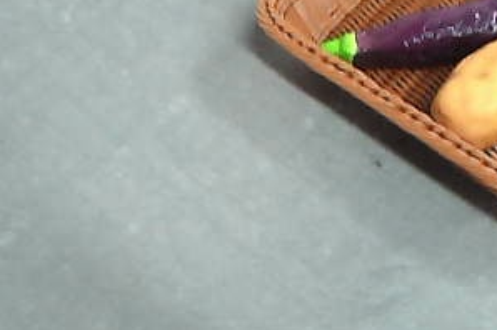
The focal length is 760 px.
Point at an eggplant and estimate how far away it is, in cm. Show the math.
Location: (437, 35)
Endpoints: (439, 8), (451, 62)
Span in pixels = sqrt((451 - 439)^2 + (62 - 8)^2) = 55 px
Physical span ≈ 3.8 cm
Distance from the camera = focal length * physical span / span in pixels = 760 * 3.8 / 55 = 52.5 cm
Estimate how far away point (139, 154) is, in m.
0.58
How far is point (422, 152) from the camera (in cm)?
54.5
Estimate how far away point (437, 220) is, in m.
0.52
